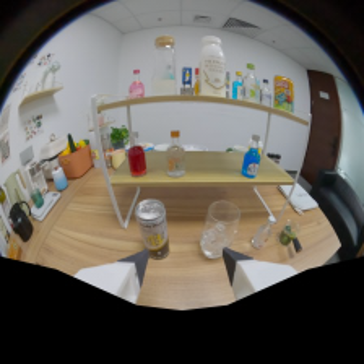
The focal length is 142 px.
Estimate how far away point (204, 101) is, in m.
0.208
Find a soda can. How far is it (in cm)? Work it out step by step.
Position in the image: (151, 228)
Opposite edges: (141, 232), (167, 225)
Size in the image = √((167 − 141)² + (232 − 225)²) = 27 px
Real size ≈ 4.8 cm
Depth = focal length × real size ÷ size in the image = 142 × 4.8 ÷ 27 = 25.2 cm
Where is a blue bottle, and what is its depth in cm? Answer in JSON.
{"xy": [250, 158], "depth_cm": 28.4}
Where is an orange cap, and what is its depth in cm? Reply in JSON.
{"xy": [174, 134], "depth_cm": 26.8}
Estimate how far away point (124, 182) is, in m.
0.290
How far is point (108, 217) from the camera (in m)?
0.409
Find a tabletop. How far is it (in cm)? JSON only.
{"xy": [81, 236], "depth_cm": 32.6}
